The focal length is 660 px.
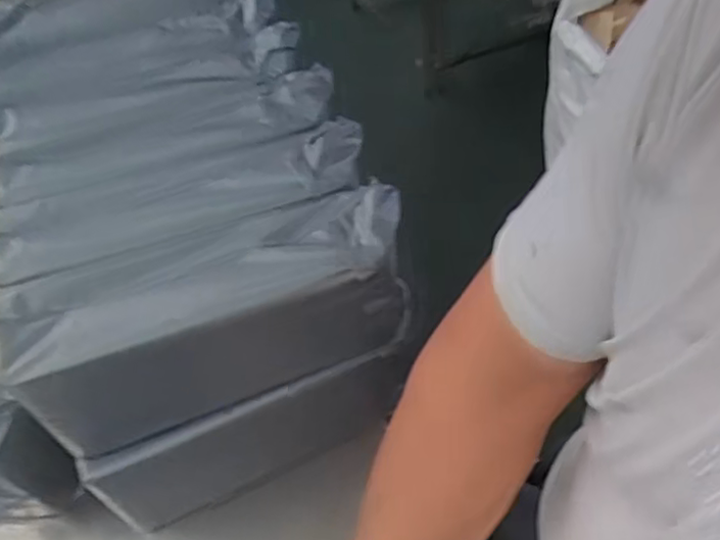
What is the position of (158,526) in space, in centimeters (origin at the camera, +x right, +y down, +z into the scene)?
(-19.9, 25.4, 68.1)

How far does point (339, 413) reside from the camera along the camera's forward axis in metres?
0.672

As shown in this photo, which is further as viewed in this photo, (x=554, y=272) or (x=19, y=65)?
(x=19, y=65)

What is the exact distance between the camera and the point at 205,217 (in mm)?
568

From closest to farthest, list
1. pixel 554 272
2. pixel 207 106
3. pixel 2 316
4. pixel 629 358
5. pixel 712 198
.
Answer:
pixel 712 198 → pixel 629 358 → pixel 554 272 → pixel 2 316 → pixel 207 106

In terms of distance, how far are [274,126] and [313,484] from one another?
1.176 feet

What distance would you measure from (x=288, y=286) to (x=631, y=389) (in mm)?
301

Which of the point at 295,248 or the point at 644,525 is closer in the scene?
the point at 644,525

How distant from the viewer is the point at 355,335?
0.600 m

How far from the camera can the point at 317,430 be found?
26.65 inches

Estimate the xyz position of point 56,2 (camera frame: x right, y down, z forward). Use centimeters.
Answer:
(-38.3, -34.0, 86.0)

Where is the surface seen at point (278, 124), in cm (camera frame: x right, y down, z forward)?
(-7.8, -14.1, 64.1)

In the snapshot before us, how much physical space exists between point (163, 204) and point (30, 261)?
0.370 feet

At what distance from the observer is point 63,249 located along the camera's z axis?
0.559m

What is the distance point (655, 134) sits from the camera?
251 millimetres

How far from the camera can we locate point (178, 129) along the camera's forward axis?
0.641 m

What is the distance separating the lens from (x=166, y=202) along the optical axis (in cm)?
58.8

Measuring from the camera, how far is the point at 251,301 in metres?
0.520

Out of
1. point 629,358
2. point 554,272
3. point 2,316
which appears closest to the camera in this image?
point 629,358

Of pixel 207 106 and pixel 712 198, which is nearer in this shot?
pixel 712 198

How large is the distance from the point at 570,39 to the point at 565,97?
0.156 meters

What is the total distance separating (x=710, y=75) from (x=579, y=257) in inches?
4.33

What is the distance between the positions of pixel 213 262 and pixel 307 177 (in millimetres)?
114
